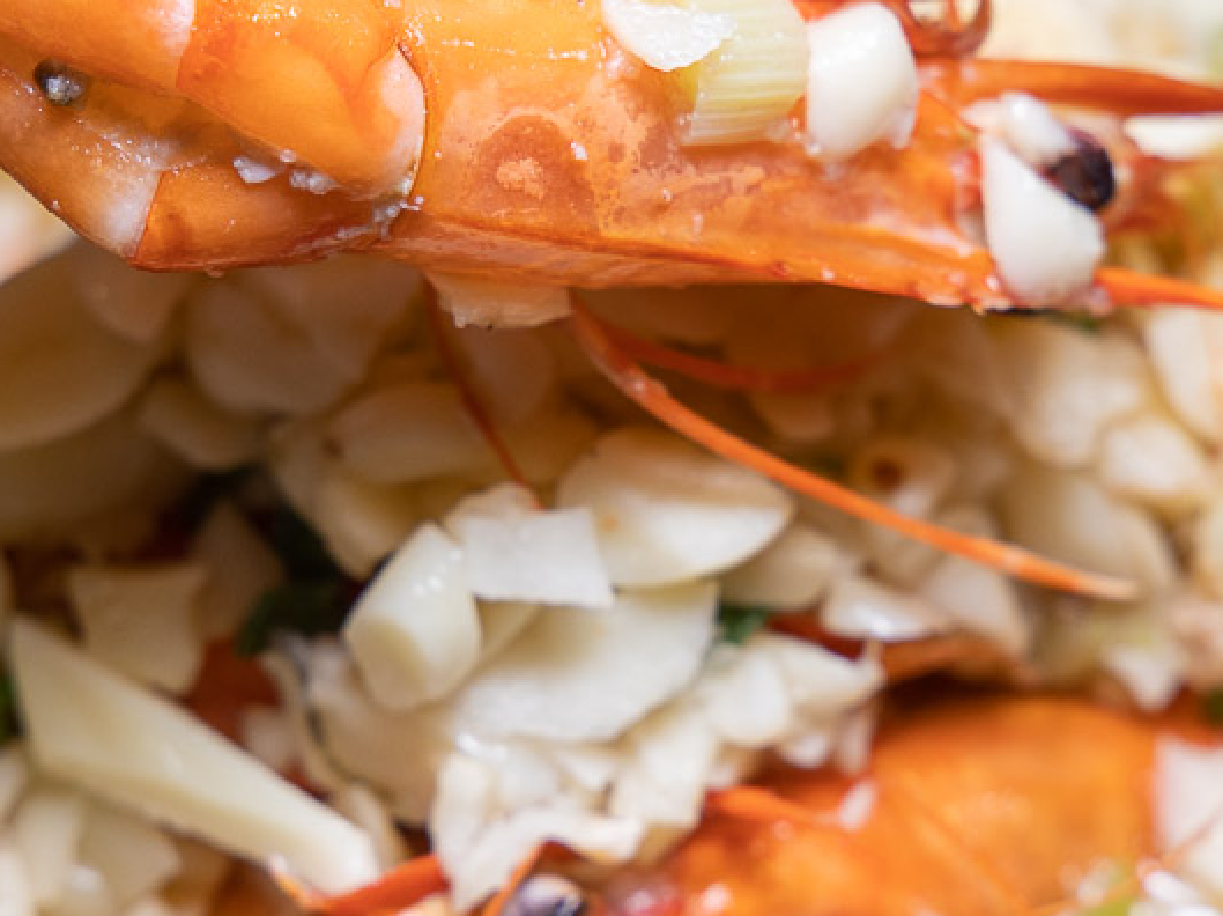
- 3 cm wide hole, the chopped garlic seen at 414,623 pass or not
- Yes.
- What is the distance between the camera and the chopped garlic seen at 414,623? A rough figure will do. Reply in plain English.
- The z-distance from the camera to the chopped garlic seen at 414,623 is 24 cm.
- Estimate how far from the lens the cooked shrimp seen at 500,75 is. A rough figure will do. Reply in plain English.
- The cooked shrimp seen at 500,75 is at a depth of 21 cm.
